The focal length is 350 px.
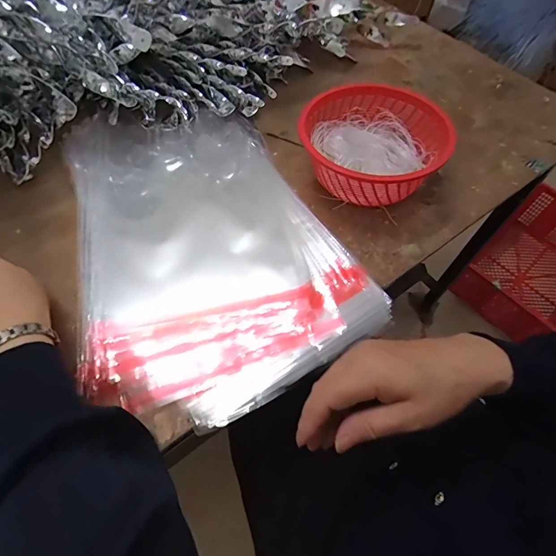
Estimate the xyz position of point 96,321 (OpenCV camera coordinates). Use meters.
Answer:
(-0.181, 0.043, 0.359)

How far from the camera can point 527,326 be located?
103.5cm

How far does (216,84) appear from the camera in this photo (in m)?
0.52

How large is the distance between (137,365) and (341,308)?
0.676ft

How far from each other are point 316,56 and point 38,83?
42.8 cm

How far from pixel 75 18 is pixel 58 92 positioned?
0.307 feet

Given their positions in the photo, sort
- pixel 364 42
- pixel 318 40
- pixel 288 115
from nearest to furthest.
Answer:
pixel 288 115, pixel 318 40, pixel 364 42

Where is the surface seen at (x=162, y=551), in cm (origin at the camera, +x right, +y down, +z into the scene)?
(-7.6, 17.9, 24.0)

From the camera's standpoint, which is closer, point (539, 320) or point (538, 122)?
point (538, 122)

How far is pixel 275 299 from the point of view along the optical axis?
37.1 centimetres

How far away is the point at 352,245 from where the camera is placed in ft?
1.39

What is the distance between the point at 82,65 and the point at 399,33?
0.56 meters

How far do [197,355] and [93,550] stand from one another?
16.3cm

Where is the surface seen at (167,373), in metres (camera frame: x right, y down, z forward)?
(-0.104, 0.090, 0.338)

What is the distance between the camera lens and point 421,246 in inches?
16.44

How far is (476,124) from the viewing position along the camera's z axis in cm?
54.0

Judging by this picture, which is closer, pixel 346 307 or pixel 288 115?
pixel 346 307

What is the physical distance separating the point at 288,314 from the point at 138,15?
1.429ft

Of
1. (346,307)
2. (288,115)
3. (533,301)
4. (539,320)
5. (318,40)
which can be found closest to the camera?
(346,307)

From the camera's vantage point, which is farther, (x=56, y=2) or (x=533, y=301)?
(x=533, y=301)

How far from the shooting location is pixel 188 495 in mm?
416

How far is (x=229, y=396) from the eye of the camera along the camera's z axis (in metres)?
0.33

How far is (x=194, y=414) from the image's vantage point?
322mm
